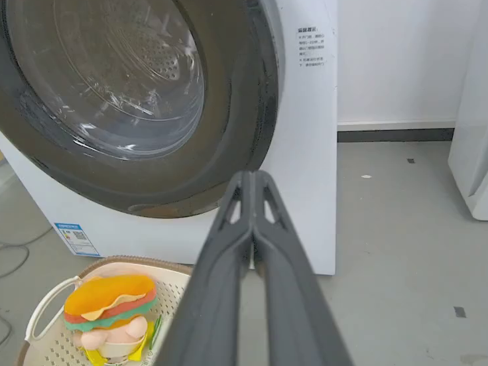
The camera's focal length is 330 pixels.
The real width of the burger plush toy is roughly 12 cm.
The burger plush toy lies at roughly 51 cm from the camera.
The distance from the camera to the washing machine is 47 cm.
